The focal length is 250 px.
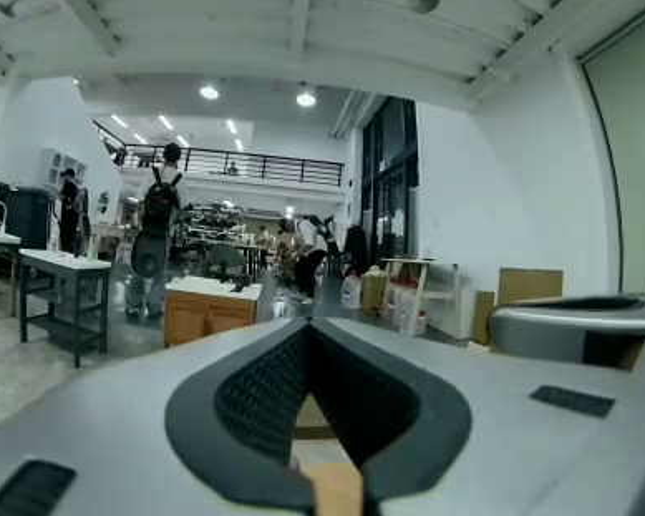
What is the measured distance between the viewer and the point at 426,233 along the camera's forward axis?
328.9cm

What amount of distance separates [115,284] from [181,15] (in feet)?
10.795

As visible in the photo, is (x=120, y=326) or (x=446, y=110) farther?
(x=446, y=110)

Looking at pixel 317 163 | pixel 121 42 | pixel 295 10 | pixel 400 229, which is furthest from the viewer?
pixel 317 163

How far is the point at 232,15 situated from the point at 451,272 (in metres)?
3.313

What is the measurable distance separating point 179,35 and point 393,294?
355.0 centimetres

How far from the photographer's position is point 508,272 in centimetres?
197.5

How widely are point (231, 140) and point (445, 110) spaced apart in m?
5.248

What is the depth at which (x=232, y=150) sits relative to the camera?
588.3 centimetres

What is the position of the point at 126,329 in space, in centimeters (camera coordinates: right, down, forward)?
(-156.7, 66.4, 176.9)

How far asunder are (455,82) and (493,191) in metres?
1.232

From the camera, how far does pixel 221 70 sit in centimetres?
177.0

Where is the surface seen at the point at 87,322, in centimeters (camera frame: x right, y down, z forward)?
(-197.6, 67.5, 169.9)

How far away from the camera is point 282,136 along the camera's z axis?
593.9 cm

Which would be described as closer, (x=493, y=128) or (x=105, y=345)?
(x=105, y=345)

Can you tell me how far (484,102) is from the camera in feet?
6.682

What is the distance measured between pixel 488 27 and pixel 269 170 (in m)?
5.486

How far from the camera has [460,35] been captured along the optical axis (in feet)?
4.788

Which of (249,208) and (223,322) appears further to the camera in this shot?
(249,208)

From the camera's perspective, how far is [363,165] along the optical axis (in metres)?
6.083

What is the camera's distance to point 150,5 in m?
1.088

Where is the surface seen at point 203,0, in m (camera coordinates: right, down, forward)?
(-0.913, -1.904, 1.149)

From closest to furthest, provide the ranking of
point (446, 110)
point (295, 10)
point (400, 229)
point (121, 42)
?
point (295, 10), point (121, 42), point (446, 110), point (400, 229)
